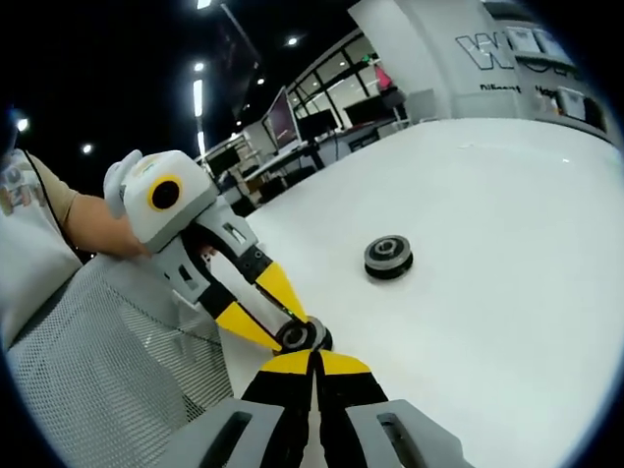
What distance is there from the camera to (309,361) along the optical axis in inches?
3.28

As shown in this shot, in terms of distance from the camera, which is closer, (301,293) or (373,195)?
(301,293)

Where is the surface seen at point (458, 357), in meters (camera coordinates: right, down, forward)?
(0.084, 0.069, 0.081)

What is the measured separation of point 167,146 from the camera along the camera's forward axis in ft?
10.848

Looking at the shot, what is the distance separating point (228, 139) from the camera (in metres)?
4.518

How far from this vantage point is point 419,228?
0.659 ft

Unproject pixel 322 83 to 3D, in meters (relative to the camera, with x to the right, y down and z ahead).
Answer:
(0.210, -3.154, 3.486)

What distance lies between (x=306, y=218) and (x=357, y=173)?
0.669ft

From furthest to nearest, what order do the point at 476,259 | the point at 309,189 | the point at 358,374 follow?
the point at 309,189
the point at 476,259
the point at 358,374

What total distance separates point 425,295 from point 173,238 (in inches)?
8.05

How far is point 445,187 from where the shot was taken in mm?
247

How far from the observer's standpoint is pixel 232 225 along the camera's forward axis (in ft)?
0.523

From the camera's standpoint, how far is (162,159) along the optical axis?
11.3cm

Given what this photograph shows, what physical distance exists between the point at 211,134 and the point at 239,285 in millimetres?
5063

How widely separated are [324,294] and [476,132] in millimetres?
665

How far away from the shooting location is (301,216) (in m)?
0.385

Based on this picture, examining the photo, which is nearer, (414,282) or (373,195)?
(414,282)

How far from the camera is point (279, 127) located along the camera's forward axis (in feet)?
2.721

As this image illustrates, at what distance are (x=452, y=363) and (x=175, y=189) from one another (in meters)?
0.211

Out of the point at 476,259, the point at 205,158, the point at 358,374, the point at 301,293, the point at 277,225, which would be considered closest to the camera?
the point at 358,374

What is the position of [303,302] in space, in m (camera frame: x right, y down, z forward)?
(-0.008, 0.064, 0.186)

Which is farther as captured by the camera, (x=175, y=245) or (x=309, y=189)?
(x=309, y=189)

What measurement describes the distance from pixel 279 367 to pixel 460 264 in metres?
0.151
